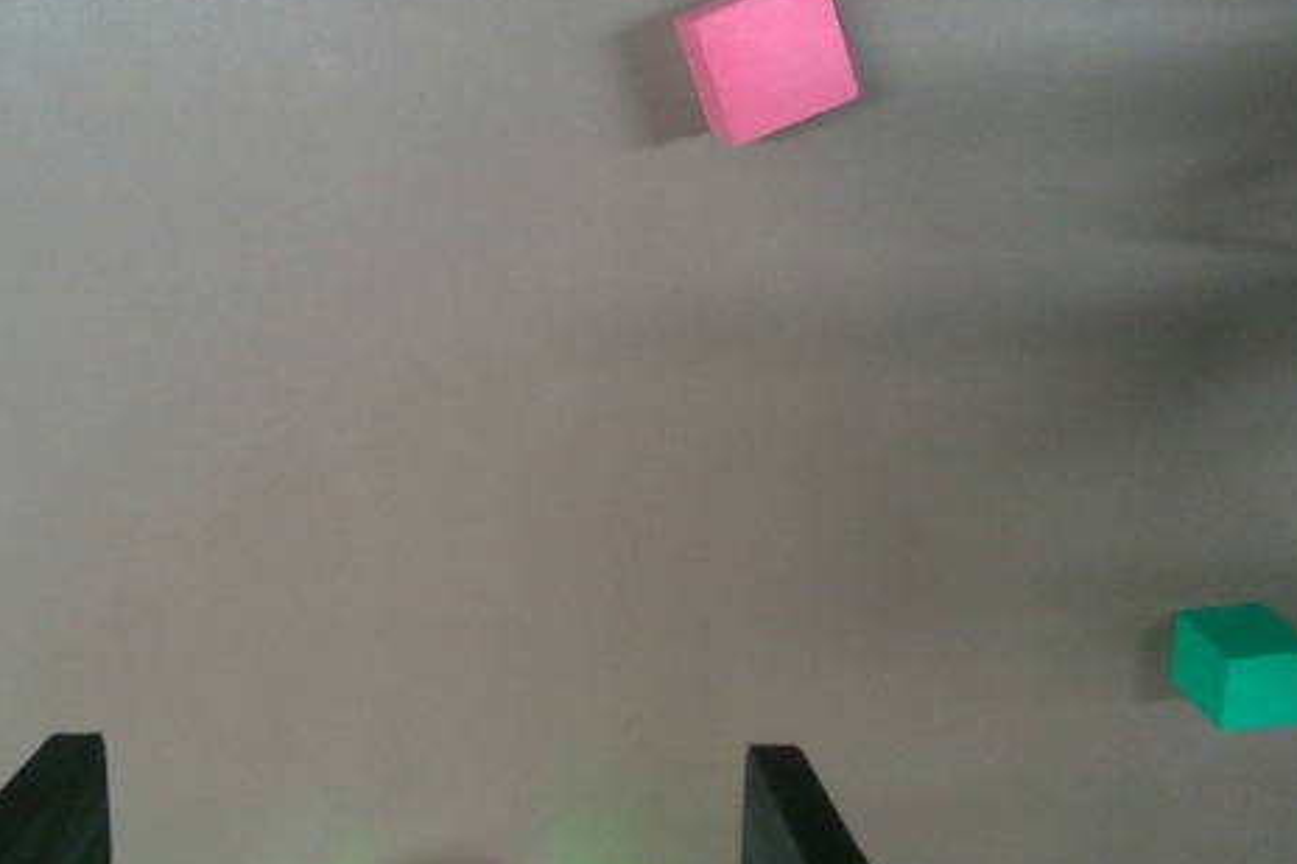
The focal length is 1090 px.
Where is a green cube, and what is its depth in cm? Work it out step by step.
Pixel: (1242, 666)
Opposite edges: (1245, 605), (1245, 731)
Span in pixels = 731 − 605 = 126 px
Real span ≈ 7.2 cm
Distance = focal length × real span / span in pixels = 1090 × 7.2 / 126 = 62.3 cm
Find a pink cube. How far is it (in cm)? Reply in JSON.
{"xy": [767, 54], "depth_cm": 47.7}
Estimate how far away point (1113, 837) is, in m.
0.70
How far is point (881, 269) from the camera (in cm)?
56.9
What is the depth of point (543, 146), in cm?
54.9
